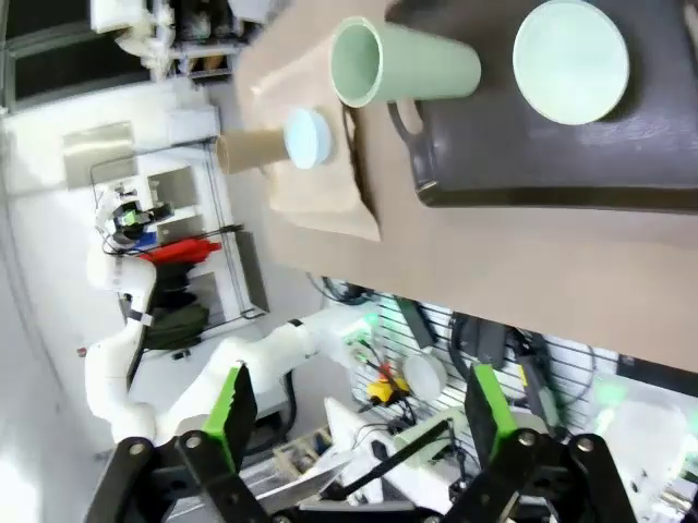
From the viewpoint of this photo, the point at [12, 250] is 113.2 inches away.
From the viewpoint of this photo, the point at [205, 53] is 103.4 inches away.
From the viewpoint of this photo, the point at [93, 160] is 125.5 inches away.
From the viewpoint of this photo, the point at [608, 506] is 2.6 inches away.
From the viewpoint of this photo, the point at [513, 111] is 15.5 inches away.
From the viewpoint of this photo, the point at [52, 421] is 118.7 inches away.
